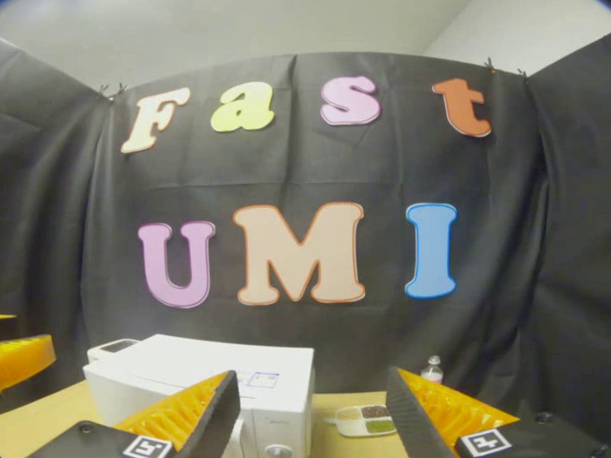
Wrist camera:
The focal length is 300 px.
Not the pixel distance, the real one: how far is the surface at <542, 173> from the surface at <415, 314>? Answer in a sentence. The actual distance between the surface at <542, 173> and the surface at <415, 314> is close to 75.3 centimeters.
Now find how far the surface at <87, 217> is from the surface at <405, 405>. Answer in a sentence. The distance from the surface at <405, 405> to the surface at <87, 217> is 120.7 centimeters.
distance from camera to the surface at <415, 314>? Answer in a sentence. The estimated depth of the surface at <415, 314> from the camera is 77.7 centimeters.
The surface at <542, 173>: how much farther than the surface at <405, 405>? Answer in a sentence. The range offset of the surface at <542, 173> beyond the surface at <405, 405> is 64.3 centimeters.
